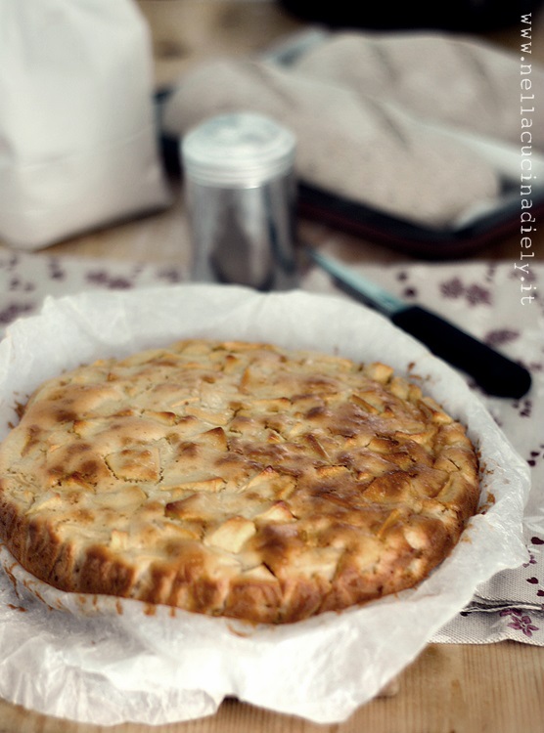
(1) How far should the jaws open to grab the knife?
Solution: approximately 0.018 m
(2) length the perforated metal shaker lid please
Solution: approximately 0.071 m
